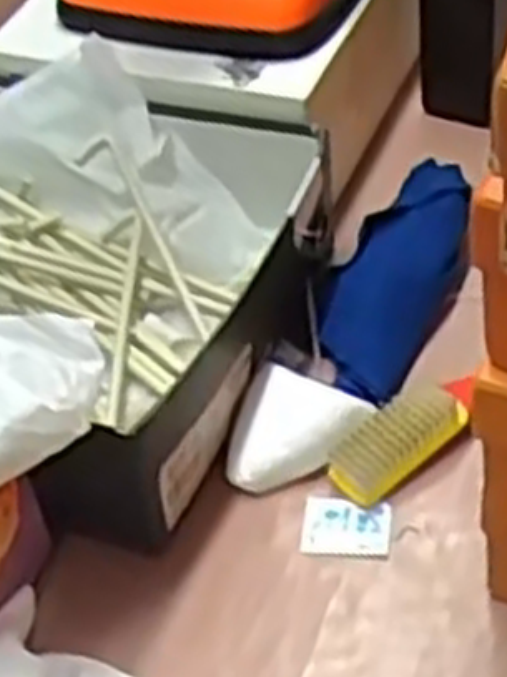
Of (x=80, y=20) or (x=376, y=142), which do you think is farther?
(x=376, y=142)

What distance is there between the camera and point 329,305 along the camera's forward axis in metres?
0.79

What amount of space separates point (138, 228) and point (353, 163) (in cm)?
20.8

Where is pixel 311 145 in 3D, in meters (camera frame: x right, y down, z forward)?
(0.034, -0.113, 0.775)

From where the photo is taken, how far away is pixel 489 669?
632 mm

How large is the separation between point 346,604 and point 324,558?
1.15 inches

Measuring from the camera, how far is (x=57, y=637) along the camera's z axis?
2.158ft

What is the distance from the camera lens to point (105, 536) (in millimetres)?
696

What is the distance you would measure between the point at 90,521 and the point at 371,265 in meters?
0.22

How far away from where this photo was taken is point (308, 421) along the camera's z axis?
0.71 meters

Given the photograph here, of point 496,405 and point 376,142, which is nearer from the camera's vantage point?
point 496,405

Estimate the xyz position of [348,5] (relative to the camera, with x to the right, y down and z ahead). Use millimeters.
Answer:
(60, -212, 836)

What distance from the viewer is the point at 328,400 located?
28.04 inches

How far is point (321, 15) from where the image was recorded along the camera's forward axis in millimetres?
791

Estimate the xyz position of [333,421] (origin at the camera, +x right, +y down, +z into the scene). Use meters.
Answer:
(0.043, 0.044, 0.706)

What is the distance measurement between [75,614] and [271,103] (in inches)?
12.30

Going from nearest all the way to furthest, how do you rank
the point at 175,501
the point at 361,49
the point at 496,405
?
the point at 496,405 → the point at 175,501 → the point at 361,49

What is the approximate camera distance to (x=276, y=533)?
69.5cm

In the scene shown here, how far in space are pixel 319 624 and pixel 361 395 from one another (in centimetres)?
13.4

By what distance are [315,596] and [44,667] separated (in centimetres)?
13.7

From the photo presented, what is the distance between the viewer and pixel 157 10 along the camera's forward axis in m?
0.80

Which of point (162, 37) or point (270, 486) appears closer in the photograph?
point (270, 486)

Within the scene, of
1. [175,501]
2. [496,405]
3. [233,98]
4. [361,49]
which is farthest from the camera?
[361,49]
